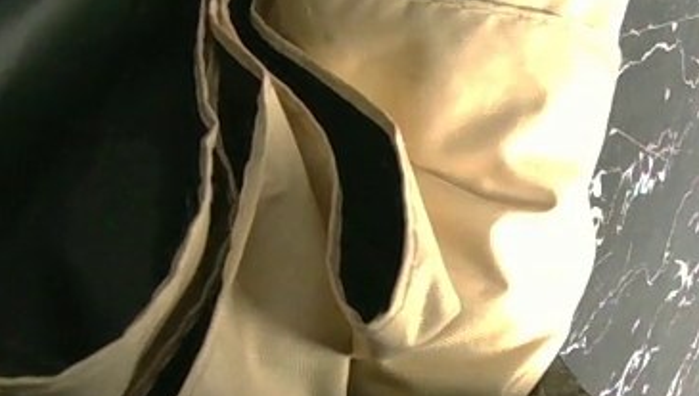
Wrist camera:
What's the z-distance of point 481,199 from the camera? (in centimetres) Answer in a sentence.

The camera is 9.5 cm from point 481,199.

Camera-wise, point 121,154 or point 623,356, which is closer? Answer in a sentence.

It's point 121,154.

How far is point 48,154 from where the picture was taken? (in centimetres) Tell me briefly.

About 9.9 cm from the camera.

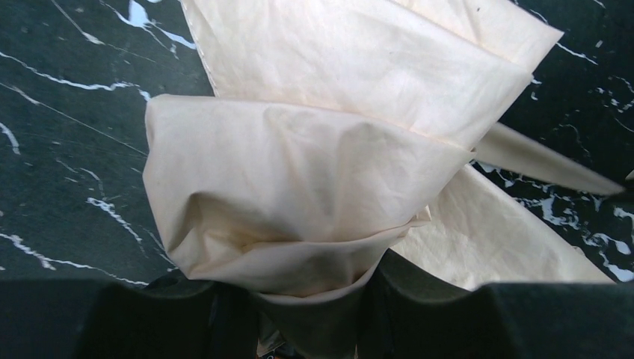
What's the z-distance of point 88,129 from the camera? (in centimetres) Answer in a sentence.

The camera is 13.1 cm from point 88,129.

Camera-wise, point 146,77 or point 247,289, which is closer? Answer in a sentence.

It's point 247,289.

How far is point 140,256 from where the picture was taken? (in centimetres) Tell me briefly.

About 14.4 cm from the camera.

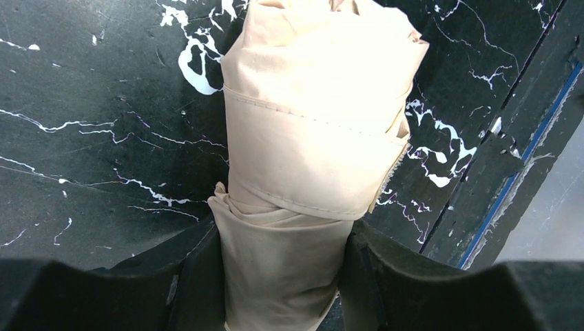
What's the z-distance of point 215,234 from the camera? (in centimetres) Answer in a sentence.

The camera is 9.9 cm from point 215,234.

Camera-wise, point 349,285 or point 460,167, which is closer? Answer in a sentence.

It's point 349,285.

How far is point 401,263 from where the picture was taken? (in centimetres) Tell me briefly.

About 7.1 cm from the camera.

